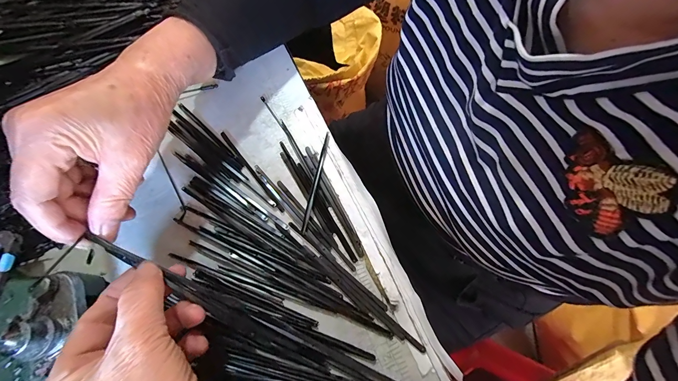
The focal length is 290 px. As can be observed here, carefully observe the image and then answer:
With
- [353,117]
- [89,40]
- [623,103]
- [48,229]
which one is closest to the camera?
[623,103]

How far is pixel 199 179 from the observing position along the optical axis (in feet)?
0.864

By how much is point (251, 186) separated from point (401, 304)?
15.7 cm

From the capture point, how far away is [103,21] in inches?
12.27

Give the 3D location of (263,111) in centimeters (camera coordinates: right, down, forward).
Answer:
(-7.5, -7.8, 29.0)

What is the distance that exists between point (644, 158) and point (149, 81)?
0.275 metres

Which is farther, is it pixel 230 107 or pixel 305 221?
pixel 230 107

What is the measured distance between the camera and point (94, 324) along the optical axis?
16.8 centimetres

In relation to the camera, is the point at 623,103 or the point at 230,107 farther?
the point at 230,107

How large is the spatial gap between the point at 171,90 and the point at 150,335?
16.0 cm

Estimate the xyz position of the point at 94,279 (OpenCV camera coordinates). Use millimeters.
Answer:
(-191, 69, 230)

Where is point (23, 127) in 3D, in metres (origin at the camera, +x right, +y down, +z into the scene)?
(-0.161, -0.032, 0.151)

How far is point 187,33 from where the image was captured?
21.8 centimetres

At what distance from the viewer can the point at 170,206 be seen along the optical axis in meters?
0.256

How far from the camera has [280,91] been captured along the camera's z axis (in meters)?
0.300

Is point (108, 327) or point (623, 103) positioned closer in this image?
point (623, 103)

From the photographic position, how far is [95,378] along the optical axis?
0.439ft

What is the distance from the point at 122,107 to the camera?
0.180 metres

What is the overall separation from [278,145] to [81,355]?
192mm

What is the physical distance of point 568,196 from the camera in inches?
6.16

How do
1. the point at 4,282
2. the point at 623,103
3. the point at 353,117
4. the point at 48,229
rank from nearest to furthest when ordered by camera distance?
1. the point at 623,103
2. the point at 48,229
3. the point at 4,282
4. the point at 353,117

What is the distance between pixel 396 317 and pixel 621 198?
149 mm

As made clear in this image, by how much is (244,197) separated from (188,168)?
0.061m
